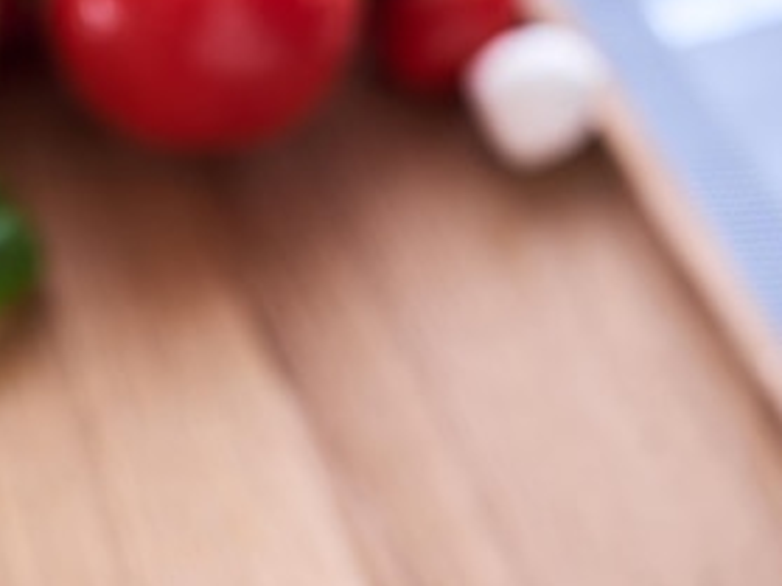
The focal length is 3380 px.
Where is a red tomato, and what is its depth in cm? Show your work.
Location: (200, 12)
Edge pixels: (49, 1), (354, 23)
Apparent size = √((354 − 49)² + (23 − 1)²) = 306 px
Physical size ≈ 5.7 cm
Depth = focal length × physical size ÷ apparent size = 3380 × 5.7 ÷ 306 = 63.0 cm
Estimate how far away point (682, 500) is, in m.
0.606
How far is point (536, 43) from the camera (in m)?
0.644
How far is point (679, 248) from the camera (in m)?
0.629
